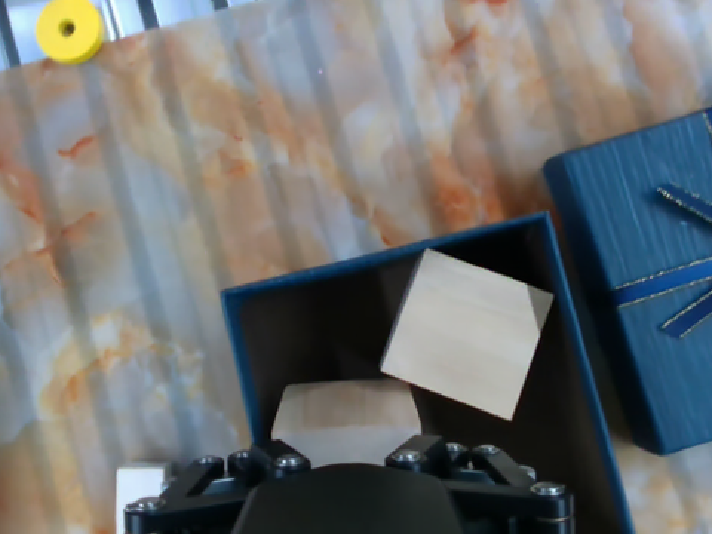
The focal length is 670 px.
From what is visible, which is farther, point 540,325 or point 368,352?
point 368,352

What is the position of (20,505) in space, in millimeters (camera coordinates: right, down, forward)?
(-179, 127, 355)

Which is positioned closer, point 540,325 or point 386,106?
point 540,325

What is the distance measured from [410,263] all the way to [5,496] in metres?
0.249

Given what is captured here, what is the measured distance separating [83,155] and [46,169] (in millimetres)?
22

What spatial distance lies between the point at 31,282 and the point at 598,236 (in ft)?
0.970

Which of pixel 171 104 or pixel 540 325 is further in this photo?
pixel 171 104

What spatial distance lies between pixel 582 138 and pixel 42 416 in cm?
32.4

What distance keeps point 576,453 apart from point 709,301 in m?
0.097

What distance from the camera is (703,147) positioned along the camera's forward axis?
1.063 feet

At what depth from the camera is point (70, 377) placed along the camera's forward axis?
359 mm

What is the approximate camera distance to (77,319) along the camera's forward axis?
362 millimetres

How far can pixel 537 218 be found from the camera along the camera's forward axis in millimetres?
293

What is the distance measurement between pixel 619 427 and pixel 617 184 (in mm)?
127

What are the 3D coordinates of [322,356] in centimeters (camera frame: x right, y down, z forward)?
(-1.8, 4.7, 35.2)

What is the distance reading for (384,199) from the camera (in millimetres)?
361

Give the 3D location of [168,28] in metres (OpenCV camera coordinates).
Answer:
(-0.103, -0.131, 0.370)

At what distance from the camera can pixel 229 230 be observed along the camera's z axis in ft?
1.189

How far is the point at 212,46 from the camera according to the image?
0.369 metres

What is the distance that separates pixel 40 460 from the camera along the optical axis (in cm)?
35.7

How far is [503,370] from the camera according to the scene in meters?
0.292
